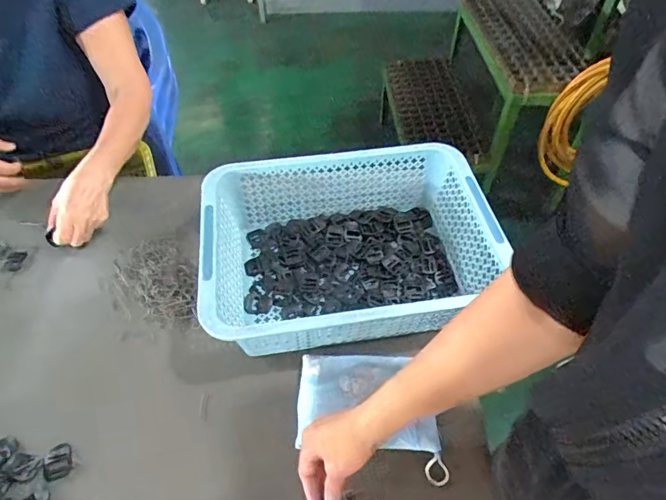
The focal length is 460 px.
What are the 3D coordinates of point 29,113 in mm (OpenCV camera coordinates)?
(-559, -251, 841)

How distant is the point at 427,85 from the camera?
174.1cm

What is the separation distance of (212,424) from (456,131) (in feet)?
4.553

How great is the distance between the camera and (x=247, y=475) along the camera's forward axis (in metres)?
0.516

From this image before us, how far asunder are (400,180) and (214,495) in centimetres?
51.8

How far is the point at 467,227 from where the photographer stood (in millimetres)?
663

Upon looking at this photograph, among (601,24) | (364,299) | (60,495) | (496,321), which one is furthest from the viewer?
(601,24)

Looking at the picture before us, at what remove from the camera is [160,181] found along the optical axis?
0.850 meters

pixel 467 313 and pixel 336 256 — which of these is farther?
pixel 336 256

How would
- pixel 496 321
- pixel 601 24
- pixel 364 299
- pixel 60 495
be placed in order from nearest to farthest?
1. pixel 496 321
2. pixel 60 495
3. pixel 364 299
4. pixel 601 24

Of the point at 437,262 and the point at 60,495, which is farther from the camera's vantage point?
the point at 437,262

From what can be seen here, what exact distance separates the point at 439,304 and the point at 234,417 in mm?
282

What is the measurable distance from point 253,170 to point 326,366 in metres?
0.307

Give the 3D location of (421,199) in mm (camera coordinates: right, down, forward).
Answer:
(150, -86, 774)

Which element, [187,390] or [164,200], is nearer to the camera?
[187,390]

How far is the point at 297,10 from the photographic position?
99.92 inches

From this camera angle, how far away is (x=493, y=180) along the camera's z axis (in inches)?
58.58

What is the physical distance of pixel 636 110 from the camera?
22.6cm

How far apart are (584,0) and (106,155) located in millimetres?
2341

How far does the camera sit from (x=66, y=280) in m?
0.689

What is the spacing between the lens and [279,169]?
69.2cm

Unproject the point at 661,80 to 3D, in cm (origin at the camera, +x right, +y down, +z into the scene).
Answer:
(14.8, -7.6, 20.6)

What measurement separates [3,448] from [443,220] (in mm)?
664
